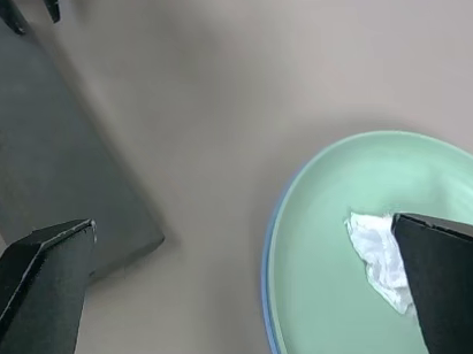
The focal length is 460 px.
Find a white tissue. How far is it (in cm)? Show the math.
Location: (371, 231)
Endpoints: (367, 215), (390, 305)
Size in pixels = sqrt((390 - 367)**2 + (305 - 215)**2) = 93 px
True size ~ 4.7 cm
Depth = focal length * true size / size in pixels = 460 * 4.7 / 93 = 23.2 cm
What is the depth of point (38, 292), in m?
0.07
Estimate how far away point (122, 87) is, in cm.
23.8
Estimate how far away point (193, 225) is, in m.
0.22
